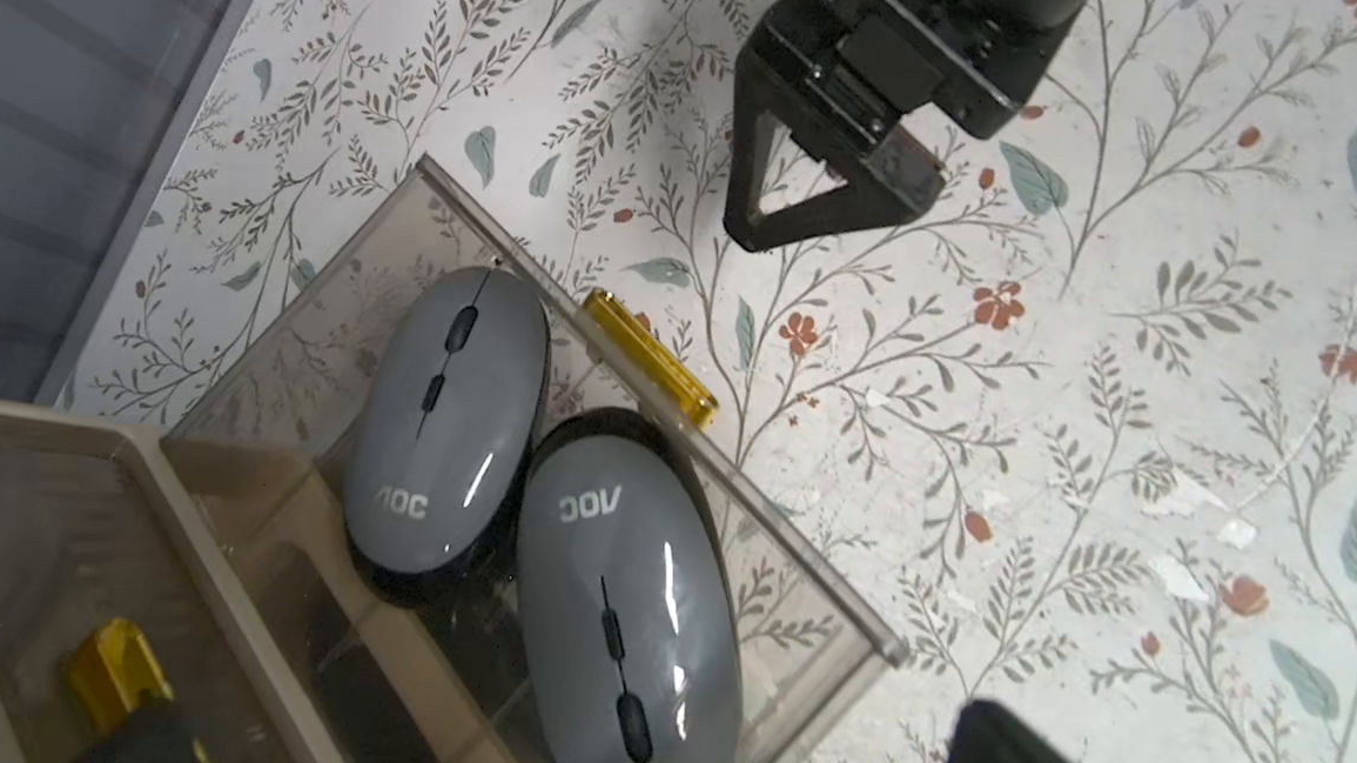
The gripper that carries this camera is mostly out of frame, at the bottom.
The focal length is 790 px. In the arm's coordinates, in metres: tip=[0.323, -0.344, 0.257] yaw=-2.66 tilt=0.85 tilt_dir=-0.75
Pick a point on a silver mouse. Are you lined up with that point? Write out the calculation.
Silver mouse: at (624, 594)
Going straight down, the gripper lands at: (741, 646)
Offset right in the picture: about -0.030 m
Offset up in the picture: about 0.012 m
Picture right, in the arm's axes = (cos(yaw), sin(yaw)) = (cos(-2.66), sin(-2.66)) = (-0.886, -0.463)
Picture up, in the arm's axes = (-sin(yaw), cos(yaw)) = (0.463, -0.886)
Move = offset right * picture right + offset up * picture up = -0.030 * (-0.886, -0.463) + 0.012 * (0.463, -0.886) = (0.032, 0.003) m
Goal = tip + move = (0.323, -0.344) + (0.032, 0.003) = (0.355, -0.341) m
Distance to move = sqrt(0.032^2 + 0.003^2) = 0.032 m
Lined up (within 0.02 m)? 0.032 >= 0.02, so no
